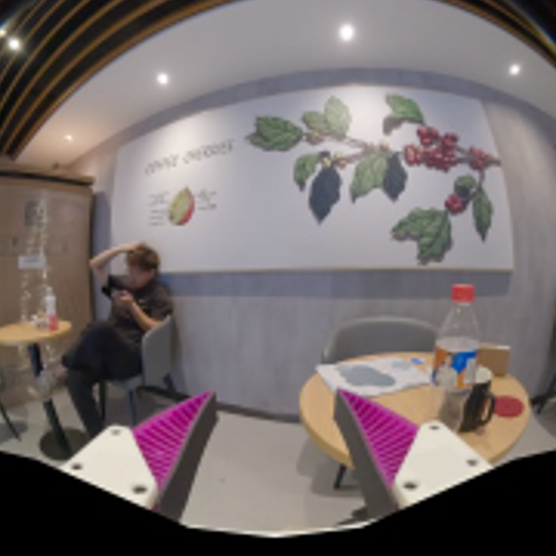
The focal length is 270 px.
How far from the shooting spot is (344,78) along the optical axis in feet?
4.66

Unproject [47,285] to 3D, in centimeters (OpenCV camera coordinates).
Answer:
(-183.1, 3.0, 154.9)

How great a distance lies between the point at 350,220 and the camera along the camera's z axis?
146.7 centimetres

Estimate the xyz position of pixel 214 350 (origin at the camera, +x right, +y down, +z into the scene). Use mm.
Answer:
(-438, 499, 1789)

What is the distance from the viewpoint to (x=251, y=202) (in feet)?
5.29

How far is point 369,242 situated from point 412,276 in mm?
317

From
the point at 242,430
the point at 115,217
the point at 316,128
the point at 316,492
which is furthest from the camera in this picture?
the point at 115,217

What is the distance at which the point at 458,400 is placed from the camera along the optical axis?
262 mm

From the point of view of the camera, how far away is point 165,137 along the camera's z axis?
1775mm

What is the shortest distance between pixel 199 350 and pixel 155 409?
0.60 m

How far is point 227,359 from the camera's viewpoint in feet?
5.81

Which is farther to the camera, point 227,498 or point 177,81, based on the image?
point 177,81

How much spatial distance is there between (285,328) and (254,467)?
2.839ft

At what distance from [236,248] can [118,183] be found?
4.245ft

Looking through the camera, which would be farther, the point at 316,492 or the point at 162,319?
the point at 162,319

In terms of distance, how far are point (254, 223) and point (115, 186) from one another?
4.517 feet

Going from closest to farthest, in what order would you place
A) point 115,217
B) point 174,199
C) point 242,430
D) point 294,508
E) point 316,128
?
point 294,508, point 316,128, point 242,430, point 174,199, point 115,217

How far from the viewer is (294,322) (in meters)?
1.62

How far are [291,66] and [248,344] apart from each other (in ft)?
6.46

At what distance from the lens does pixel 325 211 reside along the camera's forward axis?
4.920 feet

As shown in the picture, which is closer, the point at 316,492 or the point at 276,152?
the point at 316,492

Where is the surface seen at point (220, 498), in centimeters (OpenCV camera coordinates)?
(-27.7, 106.6, 95.5)

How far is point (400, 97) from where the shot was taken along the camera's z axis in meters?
1.33
